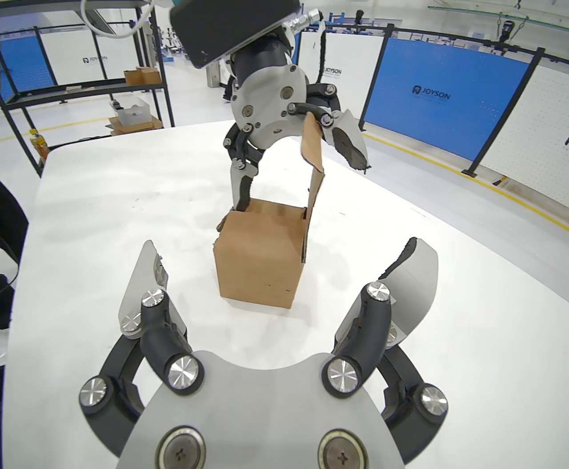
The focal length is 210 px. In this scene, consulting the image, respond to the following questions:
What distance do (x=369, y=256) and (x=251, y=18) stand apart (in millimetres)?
282

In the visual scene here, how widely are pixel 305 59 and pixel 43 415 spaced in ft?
12.41

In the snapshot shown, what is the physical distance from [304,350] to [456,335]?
0.563ft

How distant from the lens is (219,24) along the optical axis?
106 millimetres

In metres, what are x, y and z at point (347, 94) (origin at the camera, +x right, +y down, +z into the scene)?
(1.050, -1.815, 2.670)

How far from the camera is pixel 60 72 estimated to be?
2.67 metres

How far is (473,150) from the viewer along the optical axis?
78.01 inches

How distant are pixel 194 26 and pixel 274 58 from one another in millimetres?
98

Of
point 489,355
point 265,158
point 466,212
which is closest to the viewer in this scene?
point 489,355

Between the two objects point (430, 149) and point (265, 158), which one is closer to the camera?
point (265, 158)

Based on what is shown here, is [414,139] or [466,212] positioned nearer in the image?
[466,212]

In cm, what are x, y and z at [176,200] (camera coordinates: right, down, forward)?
(-15.9, -5.3, 36.8)

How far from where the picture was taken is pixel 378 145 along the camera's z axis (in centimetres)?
239.2

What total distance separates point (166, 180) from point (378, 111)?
2.95 m

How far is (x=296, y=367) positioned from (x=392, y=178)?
7.095 ft

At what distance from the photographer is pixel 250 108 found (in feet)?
0.65

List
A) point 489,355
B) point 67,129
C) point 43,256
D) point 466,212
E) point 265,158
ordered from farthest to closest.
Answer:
point 67,129
point 466,212
point 265,158
point 43,256
point 489,355

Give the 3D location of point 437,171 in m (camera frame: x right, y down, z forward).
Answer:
(1.713, -0.619, 2.003)

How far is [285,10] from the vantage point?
0.327 ft

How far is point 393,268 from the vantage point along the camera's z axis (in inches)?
3.09

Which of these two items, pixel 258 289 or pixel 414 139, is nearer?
pixel 258 289

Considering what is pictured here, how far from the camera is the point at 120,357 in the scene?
75mm

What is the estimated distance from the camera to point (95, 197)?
0.37 metres
